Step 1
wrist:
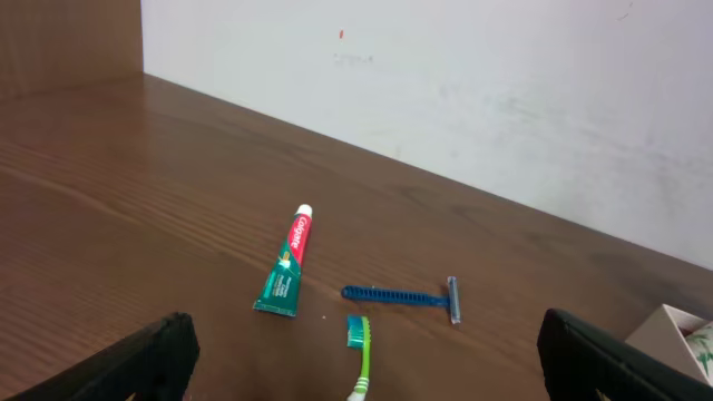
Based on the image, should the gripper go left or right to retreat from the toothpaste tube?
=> right
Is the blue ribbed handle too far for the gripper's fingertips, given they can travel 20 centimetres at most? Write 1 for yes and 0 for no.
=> 1
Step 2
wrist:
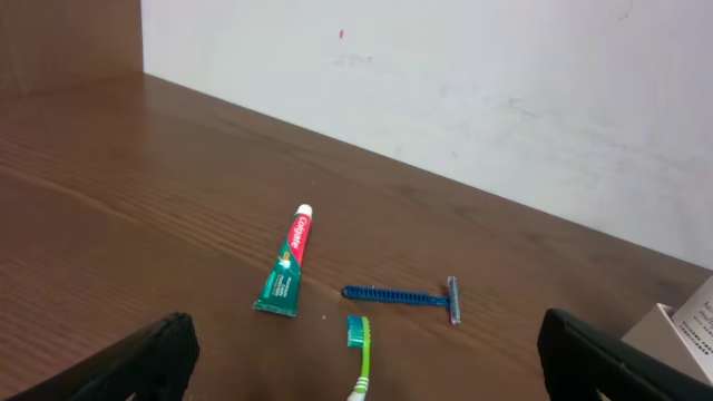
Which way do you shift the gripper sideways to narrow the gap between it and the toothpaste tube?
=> left
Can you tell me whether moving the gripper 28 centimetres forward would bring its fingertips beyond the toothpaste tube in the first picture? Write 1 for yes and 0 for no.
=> 1
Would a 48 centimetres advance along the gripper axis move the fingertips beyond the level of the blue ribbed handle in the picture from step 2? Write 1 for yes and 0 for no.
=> 1
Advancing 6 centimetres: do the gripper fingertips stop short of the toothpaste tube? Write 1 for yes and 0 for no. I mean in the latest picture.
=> 1
